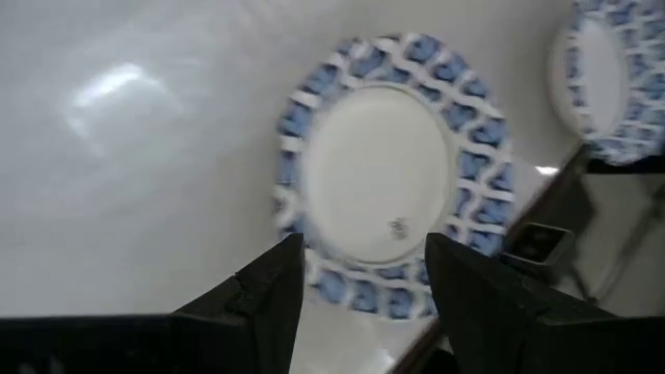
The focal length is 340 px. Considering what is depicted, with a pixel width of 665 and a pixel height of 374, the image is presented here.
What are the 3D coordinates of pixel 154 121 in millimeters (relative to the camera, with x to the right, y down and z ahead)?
(-103, -39, 189)

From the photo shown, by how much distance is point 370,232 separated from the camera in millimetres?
245

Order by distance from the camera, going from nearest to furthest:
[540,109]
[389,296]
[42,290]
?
[42,290], [389,296], [540,109]

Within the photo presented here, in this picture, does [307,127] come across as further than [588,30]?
No

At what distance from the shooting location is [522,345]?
0.197ft

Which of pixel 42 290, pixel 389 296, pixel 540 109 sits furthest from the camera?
pixel 540 109

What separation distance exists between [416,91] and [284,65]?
0.318 feet

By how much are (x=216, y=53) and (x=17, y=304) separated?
16.7 centimetres

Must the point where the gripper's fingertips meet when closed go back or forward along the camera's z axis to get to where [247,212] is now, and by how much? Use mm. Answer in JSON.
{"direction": "forward", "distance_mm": 102}

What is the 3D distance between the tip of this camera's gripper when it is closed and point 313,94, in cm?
11.7

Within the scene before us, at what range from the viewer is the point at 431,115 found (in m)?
0.261

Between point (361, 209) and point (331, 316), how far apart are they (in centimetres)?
7.7

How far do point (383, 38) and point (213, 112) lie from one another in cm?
11.3

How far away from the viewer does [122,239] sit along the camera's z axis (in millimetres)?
182

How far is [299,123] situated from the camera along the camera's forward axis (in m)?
0.189

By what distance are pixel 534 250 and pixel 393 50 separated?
21.7 centimetres

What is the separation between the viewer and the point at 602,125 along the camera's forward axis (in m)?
0.366

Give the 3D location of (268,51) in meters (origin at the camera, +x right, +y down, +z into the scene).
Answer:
(-0.043, -0.090, 0.217)

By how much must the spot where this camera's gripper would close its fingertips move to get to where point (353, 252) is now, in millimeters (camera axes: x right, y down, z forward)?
(3, 25, 130)

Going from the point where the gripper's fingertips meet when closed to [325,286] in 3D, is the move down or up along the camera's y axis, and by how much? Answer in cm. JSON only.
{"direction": "down", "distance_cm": 3.8}

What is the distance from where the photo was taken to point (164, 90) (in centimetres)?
19.1

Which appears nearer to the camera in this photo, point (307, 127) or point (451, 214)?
point (307, 127)

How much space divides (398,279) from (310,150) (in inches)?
4.24

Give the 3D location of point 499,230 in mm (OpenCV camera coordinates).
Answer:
(120, 29, 246)

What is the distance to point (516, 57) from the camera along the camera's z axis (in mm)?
327

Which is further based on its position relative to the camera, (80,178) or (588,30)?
(588,30)

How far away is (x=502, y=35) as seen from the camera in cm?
31.7
